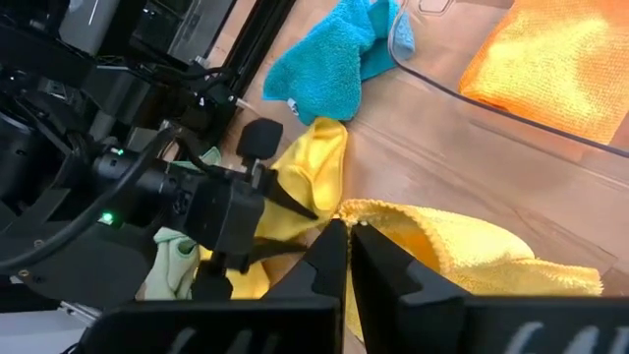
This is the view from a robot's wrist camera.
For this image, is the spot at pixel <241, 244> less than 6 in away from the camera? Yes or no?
no
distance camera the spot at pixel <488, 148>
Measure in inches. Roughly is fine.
10
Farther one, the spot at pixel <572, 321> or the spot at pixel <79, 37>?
spot at pixel <79, 37>
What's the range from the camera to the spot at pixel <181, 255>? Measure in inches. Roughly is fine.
18
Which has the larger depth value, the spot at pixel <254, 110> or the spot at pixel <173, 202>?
spot at pixel <254, 110>
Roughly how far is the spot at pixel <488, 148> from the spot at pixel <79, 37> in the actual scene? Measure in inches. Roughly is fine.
34
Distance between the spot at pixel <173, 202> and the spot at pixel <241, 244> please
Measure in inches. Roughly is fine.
2
